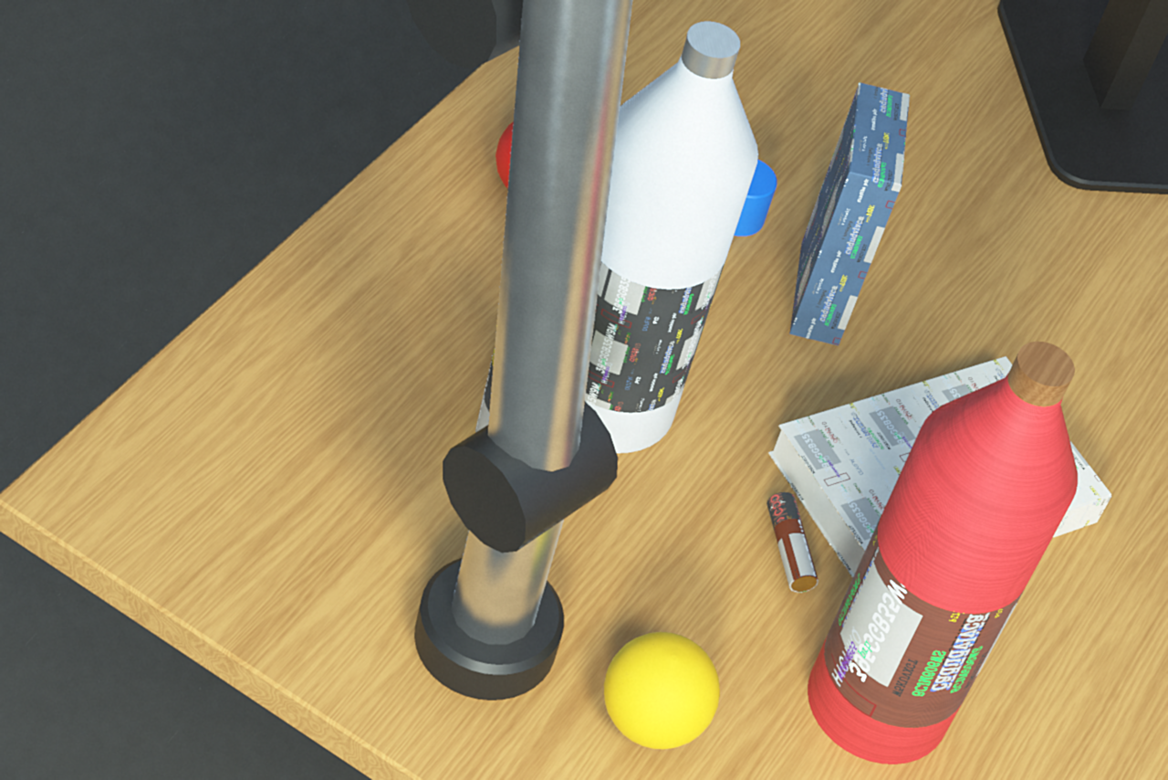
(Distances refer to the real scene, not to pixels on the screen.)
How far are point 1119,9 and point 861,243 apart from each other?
38.4 cm

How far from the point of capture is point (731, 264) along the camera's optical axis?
164.0cm

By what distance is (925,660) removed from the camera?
1.311 metres

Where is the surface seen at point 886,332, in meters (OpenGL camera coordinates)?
(0.208, 0.039, -1.624)

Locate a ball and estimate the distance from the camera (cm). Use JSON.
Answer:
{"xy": [662, 690], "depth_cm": 132.3}

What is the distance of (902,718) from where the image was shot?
1354 millimetres

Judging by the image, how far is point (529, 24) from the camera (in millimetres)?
1058

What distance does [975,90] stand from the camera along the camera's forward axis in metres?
1.811

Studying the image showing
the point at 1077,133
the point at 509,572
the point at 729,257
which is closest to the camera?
the point at 509,572

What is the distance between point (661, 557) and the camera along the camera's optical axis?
146.1 cm

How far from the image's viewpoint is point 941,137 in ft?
5.800

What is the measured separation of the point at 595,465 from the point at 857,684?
8.59 inches

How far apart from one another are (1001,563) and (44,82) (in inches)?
60.43

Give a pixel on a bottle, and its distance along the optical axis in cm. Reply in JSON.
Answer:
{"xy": [667, 234], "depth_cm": 136.0}

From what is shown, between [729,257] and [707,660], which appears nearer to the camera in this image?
[707,660]

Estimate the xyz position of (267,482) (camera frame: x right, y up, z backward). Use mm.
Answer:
(-193, -57, -1444)

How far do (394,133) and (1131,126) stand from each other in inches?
38.07

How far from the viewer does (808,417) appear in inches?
59.85

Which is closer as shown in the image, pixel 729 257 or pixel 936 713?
pixel 936 713
